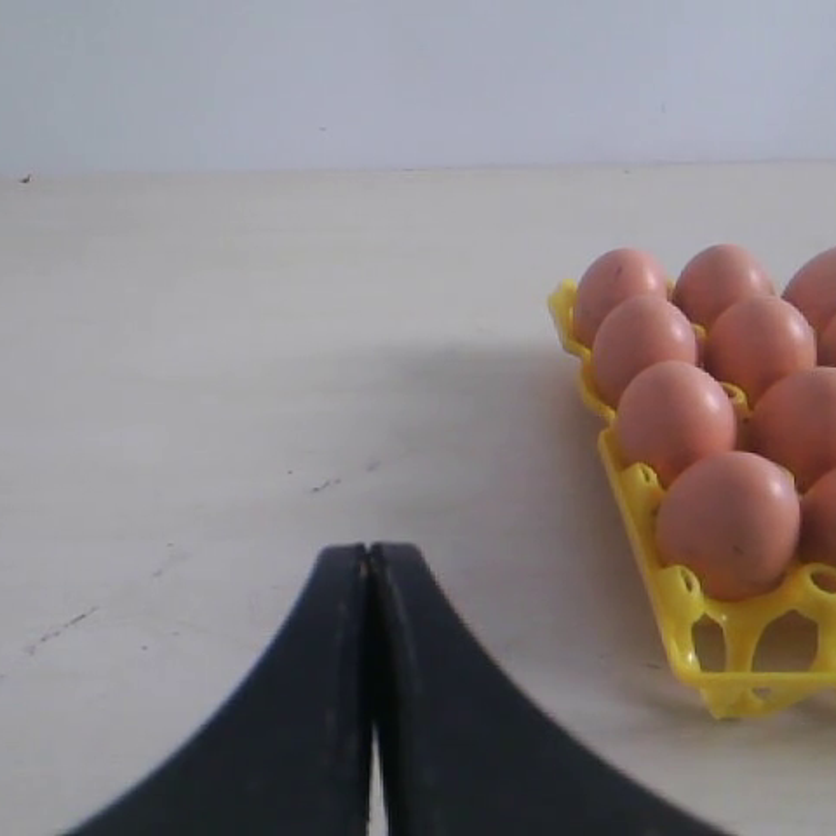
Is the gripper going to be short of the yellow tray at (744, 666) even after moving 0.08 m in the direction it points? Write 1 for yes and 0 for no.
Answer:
1
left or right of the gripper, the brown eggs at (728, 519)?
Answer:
Should be right.
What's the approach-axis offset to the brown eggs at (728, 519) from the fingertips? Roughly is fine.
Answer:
Close to 5 in.
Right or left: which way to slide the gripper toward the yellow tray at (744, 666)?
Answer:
From what I can see, right.
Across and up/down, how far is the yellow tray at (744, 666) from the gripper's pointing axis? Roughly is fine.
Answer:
Go 5 in right and 4 in down.
